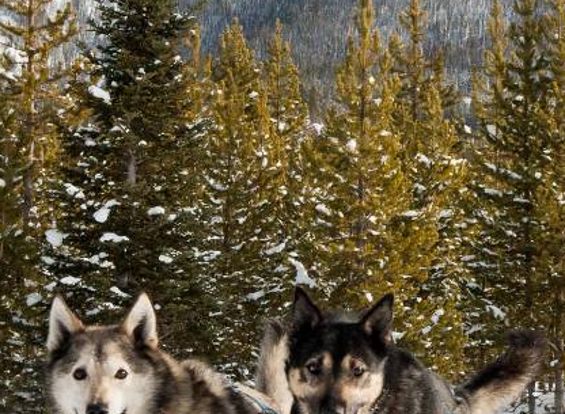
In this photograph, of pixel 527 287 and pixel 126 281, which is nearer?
pixel 126 281

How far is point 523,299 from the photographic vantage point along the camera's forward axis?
3085cm

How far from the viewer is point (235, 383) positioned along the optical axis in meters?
5.53

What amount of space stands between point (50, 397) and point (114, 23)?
19703 millimetres

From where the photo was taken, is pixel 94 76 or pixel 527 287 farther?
pixel 527 287

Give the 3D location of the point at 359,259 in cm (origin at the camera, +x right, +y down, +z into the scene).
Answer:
(236, 162, 3046)

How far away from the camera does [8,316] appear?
2343cm

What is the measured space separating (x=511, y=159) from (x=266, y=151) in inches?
428

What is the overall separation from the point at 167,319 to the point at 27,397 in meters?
3.92

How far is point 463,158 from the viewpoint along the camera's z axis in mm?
41641

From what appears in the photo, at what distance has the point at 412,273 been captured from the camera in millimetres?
30692

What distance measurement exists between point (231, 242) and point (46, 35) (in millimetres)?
10180

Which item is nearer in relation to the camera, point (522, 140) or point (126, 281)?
point (126, 281)

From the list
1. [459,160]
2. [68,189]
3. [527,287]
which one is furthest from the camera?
[459,160]

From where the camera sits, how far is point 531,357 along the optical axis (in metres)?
6.61

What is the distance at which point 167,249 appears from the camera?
22.7 metres

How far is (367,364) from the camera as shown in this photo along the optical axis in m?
5.05

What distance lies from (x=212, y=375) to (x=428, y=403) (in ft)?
3.89

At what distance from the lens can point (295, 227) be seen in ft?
113

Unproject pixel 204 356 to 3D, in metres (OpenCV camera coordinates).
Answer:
(-1.84, 3.55, 23.80)

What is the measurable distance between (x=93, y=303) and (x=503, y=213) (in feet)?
48.1

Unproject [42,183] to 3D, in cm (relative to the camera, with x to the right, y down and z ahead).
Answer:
(-556, -51, 2412)

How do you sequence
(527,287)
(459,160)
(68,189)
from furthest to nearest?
(459,160) > (527,287) > (68,189)
